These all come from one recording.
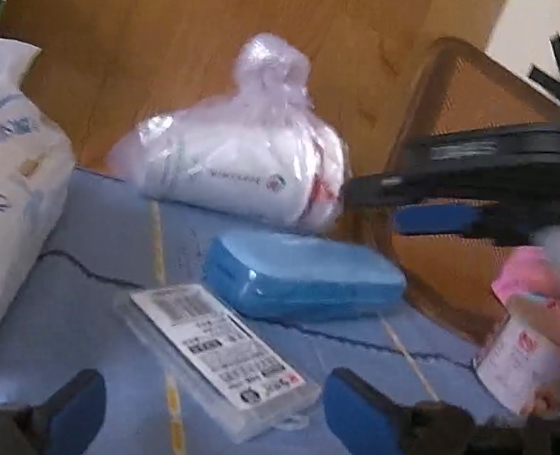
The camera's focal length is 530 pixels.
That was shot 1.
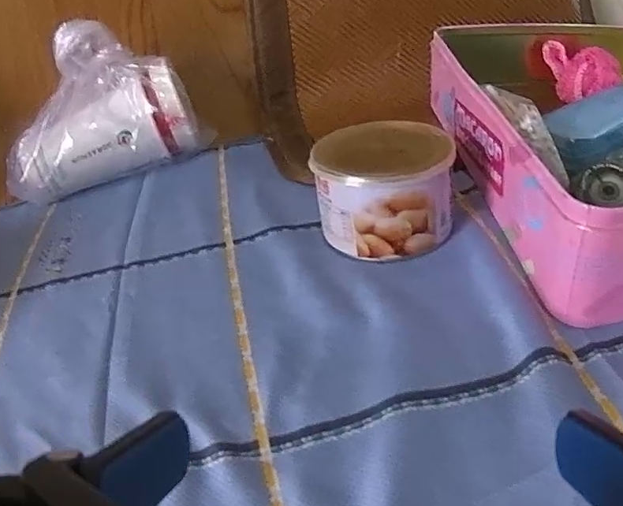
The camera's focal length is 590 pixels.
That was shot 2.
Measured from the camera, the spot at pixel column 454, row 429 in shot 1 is 8.9 cm away.
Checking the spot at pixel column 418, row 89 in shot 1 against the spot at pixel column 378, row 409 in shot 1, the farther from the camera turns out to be the spot at pixel column 418, row 89 in shot 1.
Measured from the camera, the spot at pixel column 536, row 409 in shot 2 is 22.9 cm away.
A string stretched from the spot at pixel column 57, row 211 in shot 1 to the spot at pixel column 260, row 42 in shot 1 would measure 20.3 cm.
